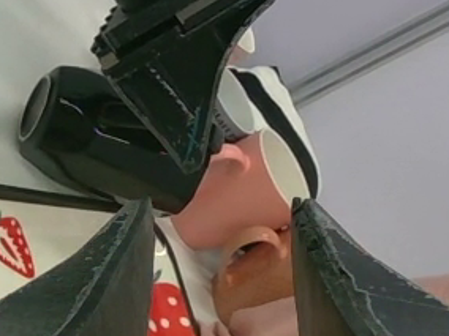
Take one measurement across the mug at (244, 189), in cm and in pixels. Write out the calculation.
Physical size ≈ 12.2 cm
Endpoints: (173, 217), (301, 167)
Size in pixels = sqrt((301 - 173)^2 + (217 - 167)^2) = 137 px
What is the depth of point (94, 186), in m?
0.46
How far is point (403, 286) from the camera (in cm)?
9.6
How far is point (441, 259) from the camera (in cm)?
81.7
